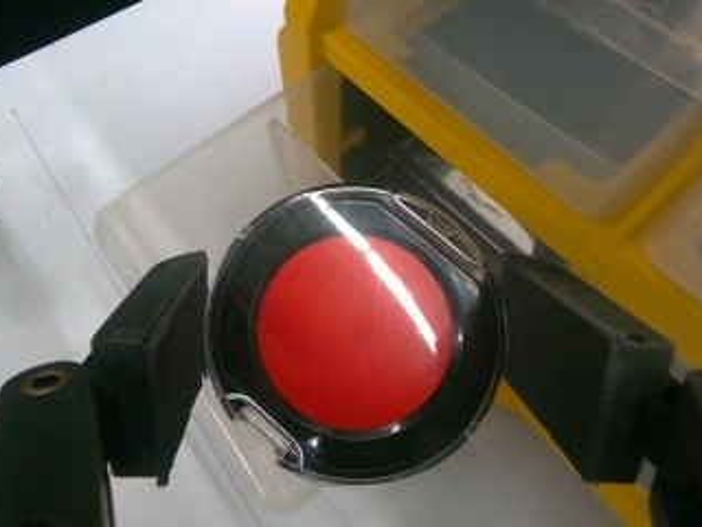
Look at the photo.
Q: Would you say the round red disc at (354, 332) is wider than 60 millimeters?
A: no
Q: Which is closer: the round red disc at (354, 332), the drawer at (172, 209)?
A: the round red disc
